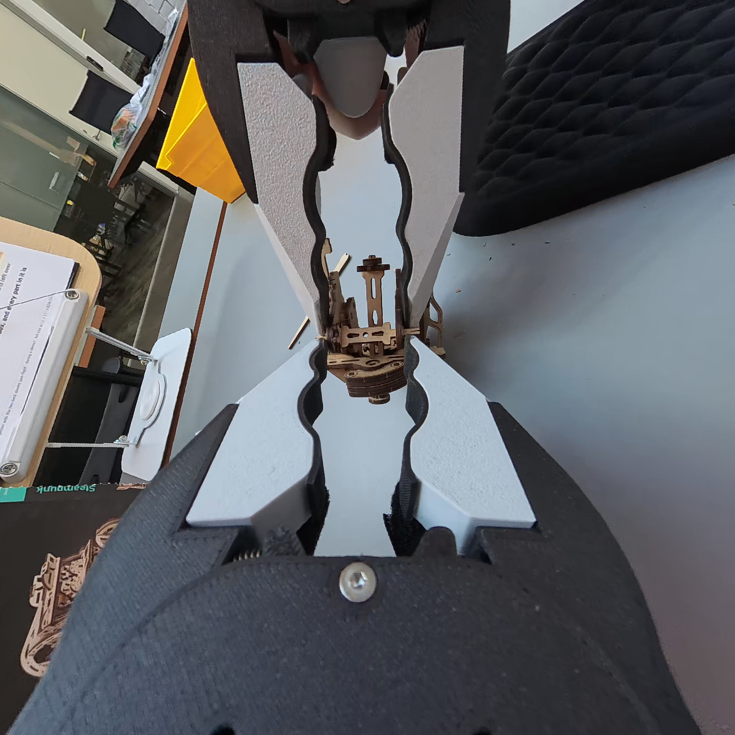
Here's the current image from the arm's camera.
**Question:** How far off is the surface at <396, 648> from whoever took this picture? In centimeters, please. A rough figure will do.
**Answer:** Close to 4 centimeters.

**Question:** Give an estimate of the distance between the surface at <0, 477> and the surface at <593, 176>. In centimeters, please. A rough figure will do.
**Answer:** Estimated: 54 centimeters.

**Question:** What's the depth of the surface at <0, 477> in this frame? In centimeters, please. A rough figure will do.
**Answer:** That's 30 centimeters.

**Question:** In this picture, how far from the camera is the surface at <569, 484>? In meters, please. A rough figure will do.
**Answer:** That's 0.07 meters.

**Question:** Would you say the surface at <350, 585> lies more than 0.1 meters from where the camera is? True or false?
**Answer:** false

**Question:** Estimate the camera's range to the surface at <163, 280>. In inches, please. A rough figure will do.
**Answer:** Somewhere near 139 inches.

